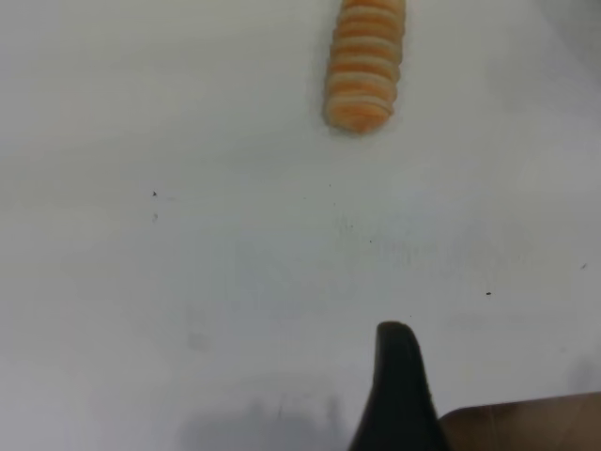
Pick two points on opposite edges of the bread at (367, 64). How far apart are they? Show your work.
Real size ≈ 6.1 cm
Endpoints: (329, 61), (398, 68)
Size in pixels = √((398 - 329)² + (68 - 61)²) = 69 px
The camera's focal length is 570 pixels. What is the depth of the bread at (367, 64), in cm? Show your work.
Distance from the camera = focal length · real size / size in pixels = 570 · 6.1 / 69 = 50.4 cm
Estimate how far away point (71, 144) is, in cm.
52.1
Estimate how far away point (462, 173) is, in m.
0.520
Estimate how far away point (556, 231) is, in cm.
50.6
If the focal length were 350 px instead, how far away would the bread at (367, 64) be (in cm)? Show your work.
Distance from the camera = focal length · real size / size in pixels = 350 · 6.1 / 69 = 30.9 cm
